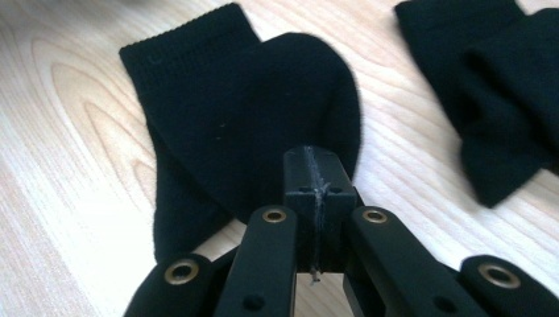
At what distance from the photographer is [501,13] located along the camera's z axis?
0.160 meters

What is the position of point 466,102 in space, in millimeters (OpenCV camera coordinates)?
(90, -27, 138)

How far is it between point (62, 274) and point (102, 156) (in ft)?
0.176

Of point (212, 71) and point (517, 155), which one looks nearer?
point (517, 155)

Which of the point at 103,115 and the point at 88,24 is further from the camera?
the point at 88,24

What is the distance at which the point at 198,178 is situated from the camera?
0.314 ft

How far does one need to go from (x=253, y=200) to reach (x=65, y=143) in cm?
11.3

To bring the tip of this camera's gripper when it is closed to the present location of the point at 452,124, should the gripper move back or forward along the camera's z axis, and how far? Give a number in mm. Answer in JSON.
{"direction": "forward", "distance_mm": 27}

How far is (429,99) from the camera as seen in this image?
14.6 centimetres

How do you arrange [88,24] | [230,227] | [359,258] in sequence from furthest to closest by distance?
[88,24] → [230,227] → [359,258]

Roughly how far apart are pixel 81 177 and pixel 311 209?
0.392 feet

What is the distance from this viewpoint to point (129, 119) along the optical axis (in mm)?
149

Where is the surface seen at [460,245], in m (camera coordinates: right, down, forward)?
(0.074, 0.036, 0.117)

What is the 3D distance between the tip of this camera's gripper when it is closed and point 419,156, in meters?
0.061

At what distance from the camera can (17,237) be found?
12.5 centimetres

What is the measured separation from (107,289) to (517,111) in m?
0.178

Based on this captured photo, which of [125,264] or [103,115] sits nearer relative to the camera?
[125,264]

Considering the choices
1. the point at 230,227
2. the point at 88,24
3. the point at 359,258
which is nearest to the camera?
the point at 359,258

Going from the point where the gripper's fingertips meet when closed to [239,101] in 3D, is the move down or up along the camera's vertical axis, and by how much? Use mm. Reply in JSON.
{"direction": "up", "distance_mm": 27}

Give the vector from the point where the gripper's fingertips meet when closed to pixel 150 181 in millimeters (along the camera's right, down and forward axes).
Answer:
(-69, 4, 21)

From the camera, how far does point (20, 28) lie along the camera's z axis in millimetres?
180

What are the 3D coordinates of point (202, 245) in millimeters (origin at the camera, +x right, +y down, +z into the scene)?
(-27, 31, 101)

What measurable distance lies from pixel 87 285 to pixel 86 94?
0.100 m

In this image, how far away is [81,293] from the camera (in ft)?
0.375

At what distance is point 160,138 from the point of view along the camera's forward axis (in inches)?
5.46

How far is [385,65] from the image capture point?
0.514ft

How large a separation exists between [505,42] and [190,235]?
144 mm
